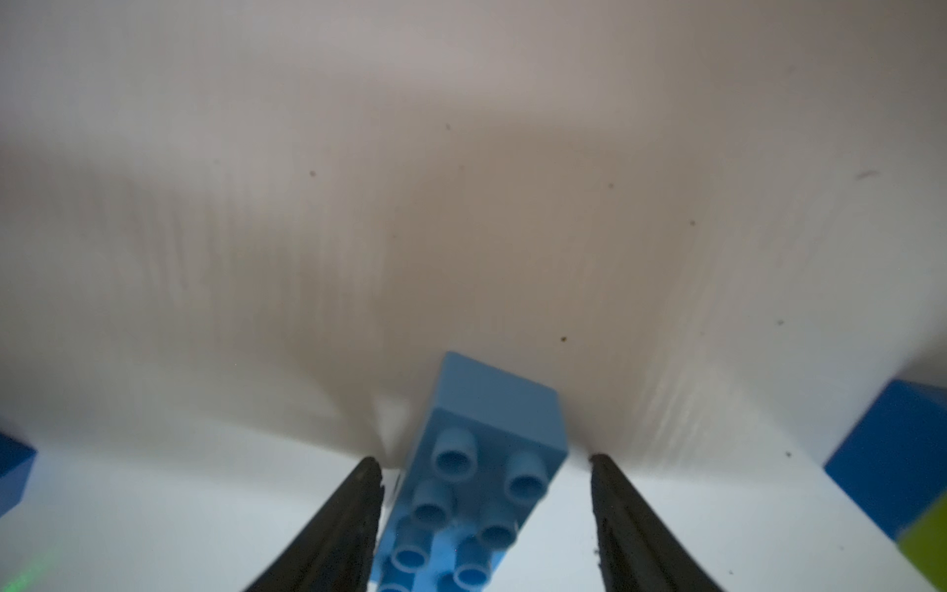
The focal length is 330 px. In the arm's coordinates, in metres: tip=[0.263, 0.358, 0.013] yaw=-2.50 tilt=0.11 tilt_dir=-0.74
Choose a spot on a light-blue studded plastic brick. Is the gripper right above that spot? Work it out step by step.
Light-blue studded plastic brick: at (491, 449)
Spot straight below the gripper: (478, 481)
Gap right in the picture ≈ 0.003 m
Gap up in the picture ≈ 0.024 m
Picture right, in the arm's axes = (cos(yaw), sin(yaw)) = (cos(-2.50), sin(-2.50)) = (-0.801, -0.598)
Picture up, in the arm's axes = (-sin(yaw), cos(yaw)) = (0.598, -0.801)
Move = gap right * picture right + gap up * picture up = 0.003 * (-0.801, -0.598) + 0.024 * (0.598, -0.801) = (0.012, -0.021) m
Goal = tip + move = (0.263, 0.358) + (0.012, -0.021) = (0.275, 0.337) m
Distance to move = sqrt(0.012^2 + (-0.021)^2) = 0.024 m
Lined up (within 0.02 m)? 0.024 >= 0.02, so no
